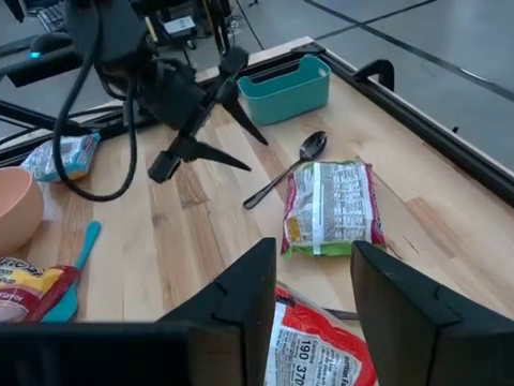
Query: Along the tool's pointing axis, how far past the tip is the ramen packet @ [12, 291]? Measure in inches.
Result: 8.7
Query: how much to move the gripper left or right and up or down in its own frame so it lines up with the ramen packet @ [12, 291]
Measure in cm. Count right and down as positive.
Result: (-30.8, 17.6)
